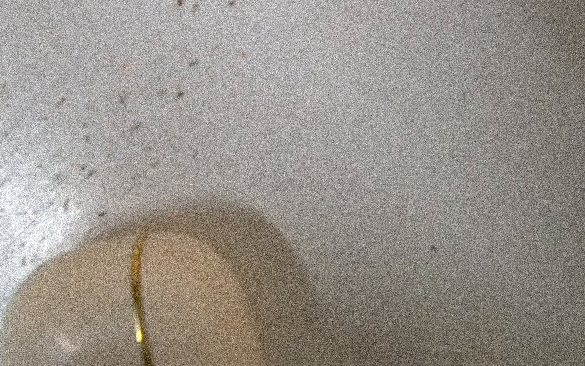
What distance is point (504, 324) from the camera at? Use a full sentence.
Point (504, 324) sits 104 millimetres from the camera.

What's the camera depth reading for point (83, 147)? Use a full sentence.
The camera sees point (83, 147) at a depth of 95 millimetres.

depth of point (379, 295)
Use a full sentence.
Point (379, 295) appears at a camera distance of 103 millimetres.

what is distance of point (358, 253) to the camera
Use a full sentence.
Point (358, 253) appears at a camera distance of 101 millimetres.

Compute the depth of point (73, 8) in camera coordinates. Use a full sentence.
The camera depth at point (73, 8) is 91 millimetres.

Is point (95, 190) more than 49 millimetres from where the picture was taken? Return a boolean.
true

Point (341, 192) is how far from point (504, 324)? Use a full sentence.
A string stretched from point (504, 324) to point (341, 192) would measure 38 millimetres.

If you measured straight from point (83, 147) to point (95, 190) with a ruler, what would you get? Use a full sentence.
A straight line from point (83, 147) to point (95, 190) would be 8 millimetres long.

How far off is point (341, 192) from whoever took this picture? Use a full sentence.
The depth of point (341, 192) is 99 millimetres.

